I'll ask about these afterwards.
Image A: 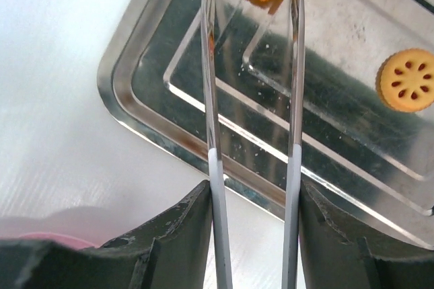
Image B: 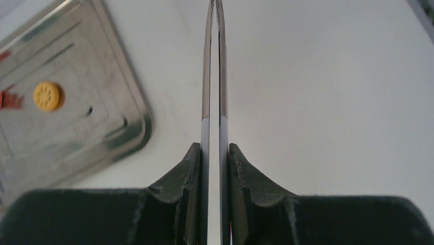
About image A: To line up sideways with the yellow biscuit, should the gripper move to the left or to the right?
right

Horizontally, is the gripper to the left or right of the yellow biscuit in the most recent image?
right

